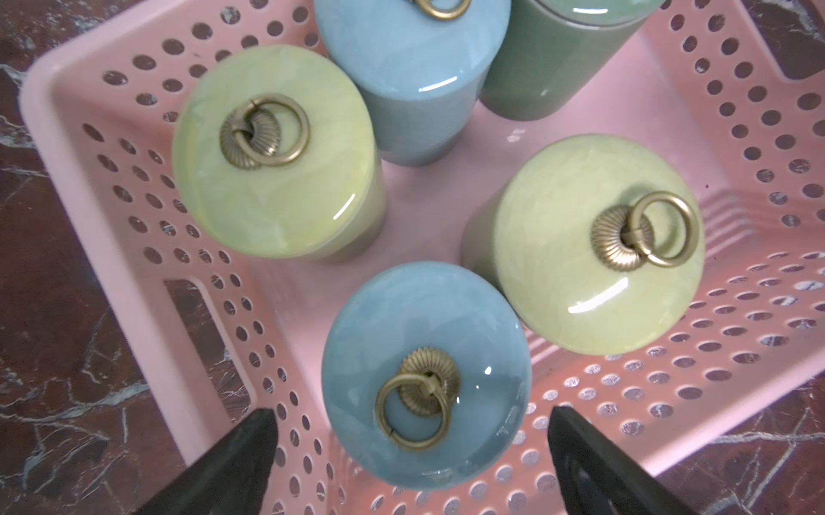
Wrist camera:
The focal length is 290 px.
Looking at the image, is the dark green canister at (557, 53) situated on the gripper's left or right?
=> From what I can see, right.
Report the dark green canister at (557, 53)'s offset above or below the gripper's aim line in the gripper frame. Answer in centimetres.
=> For the arm to point straight at the dark green canister at (557, 53), its up/down shift in the gripper's frame is 10.6 centimetres up.
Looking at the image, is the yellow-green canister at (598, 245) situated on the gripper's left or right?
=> From what I can see, right.
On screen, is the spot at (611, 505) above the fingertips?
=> No.
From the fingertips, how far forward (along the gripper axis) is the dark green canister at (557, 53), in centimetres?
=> 9.9 centimetres more.
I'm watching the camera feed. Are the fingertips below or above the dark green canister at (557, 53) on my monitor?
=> In the frame, the fingertips are below the dark green canister at (557, 53).
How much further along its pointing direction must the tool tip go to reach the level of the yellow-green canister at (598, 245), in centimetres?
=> I'd say 2.9 centimetres.
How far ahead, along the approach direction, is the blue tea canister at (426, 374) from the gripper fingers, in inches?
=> About 0.3 inches, forward only.
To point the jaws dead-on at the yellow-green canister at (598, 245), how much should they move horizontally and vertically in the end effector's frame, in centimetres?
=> Go 6.5 centimetres to the right and 4.6 centimetres up.
